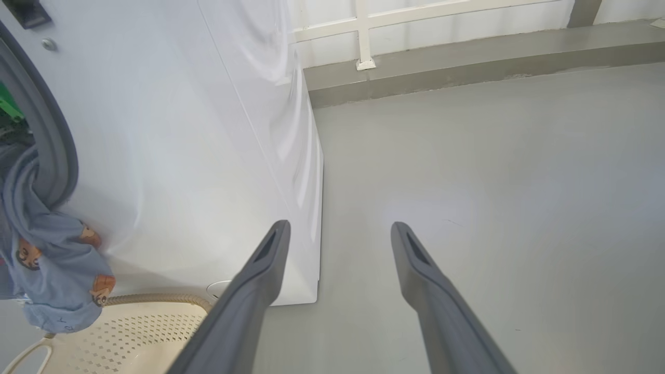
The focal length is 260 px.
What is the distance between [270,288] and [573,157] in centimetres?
76.8

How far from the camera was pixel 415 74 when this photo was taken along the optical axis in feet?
2.814

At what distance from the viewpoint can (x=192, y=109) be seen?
0.175 m

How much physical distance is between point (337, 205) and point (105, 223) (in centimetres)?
40.9

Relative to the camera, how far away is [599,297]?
35.4cm

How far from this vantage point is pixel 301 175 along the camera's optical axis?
42.8 centimetres

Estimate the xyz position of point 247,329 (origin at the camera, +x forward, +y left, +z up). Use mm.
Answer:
(62, 21, -35)

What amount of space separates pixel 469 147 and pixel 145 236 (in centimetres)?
70.6

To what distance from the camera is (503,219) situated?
0.489 meters

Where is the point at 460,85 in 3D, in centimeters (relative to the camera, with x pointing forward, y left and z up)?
(89.0, -45.2, 35.9)

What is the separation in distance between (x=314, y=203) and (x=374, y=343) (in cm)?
25.9

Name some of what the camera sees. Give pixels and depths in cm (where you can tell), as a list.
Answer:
- washing machine (182,130): 18.6 cm
- grey gasket (47,130)

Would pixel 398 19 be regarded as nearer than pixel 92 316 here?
No

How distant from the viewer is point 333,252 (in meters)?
0.498

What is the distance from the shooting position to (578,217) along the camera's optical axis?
1.502 ft

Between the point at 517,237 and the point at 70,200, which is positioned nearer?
the point at 70,200

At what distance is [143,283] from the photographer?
35.2 centimetres

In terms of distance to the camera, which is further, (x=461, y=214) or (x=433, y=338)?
(x=461, y=214)
